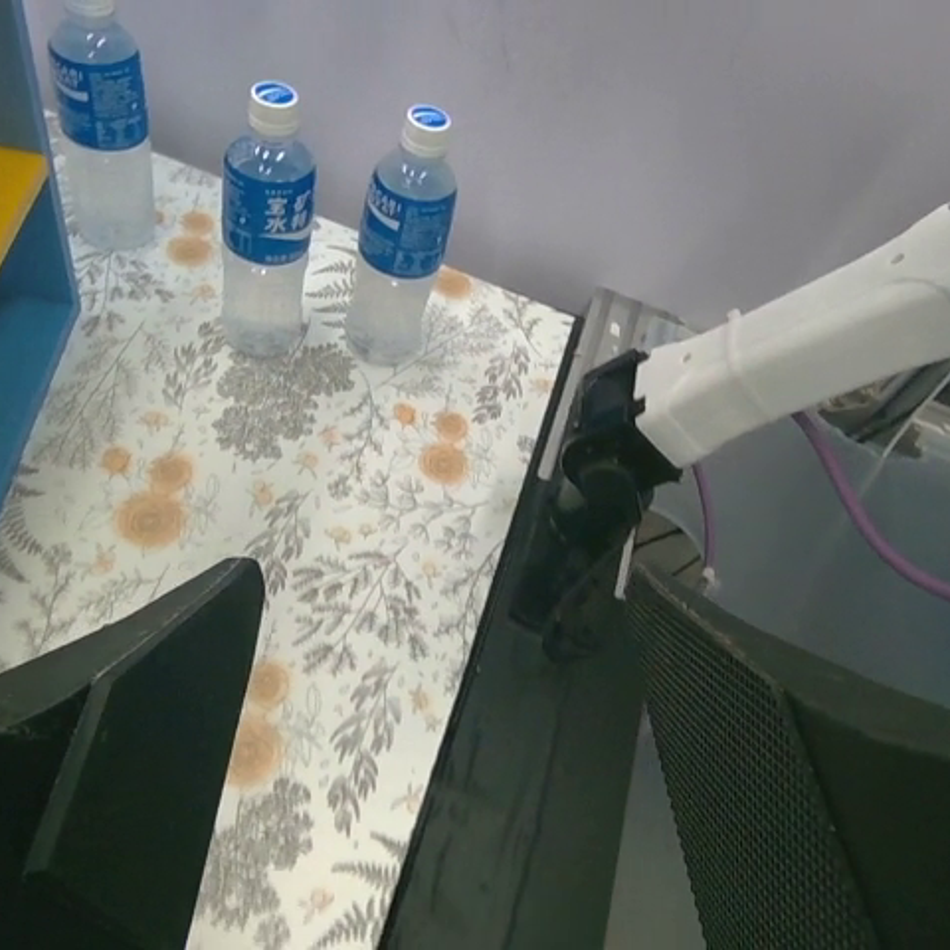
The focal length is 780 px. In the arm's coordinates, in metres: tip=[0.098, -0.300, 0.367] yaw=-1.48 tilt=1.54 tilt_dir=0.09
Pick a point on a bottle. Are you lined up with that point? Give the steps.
Bottle: pixel (410, 198)
Where the gripper would land if lowered vertically: (287, 897)
Error right in the image ≈ 0.015 m
Error up in the image ≈ 0.401 m
Image right, in the arm's axes = (cos(yaw), sin(yaw)) = (cos(-1.48), sin(-1.48)) = (0.091, -0.996)
Image up, in the arm's axes = (-sin(yaw), cos(yaw)) = (0.996, 0.091)
Move = error right × image right + error up × image up = 0.015 × (0.091, -0.996) + 0.401 × (0.996, 0.091) = (0.401, 0.022) m
New position = tip + move = (0.098, -0.300) + (0.401, 0.022) = (0.499, -0.278) m
Distance to move = √(0.401² + 0.022²) = 0.402 m
Lined up (within 0.02 m)? 0.402 ≥ 0.02, so no
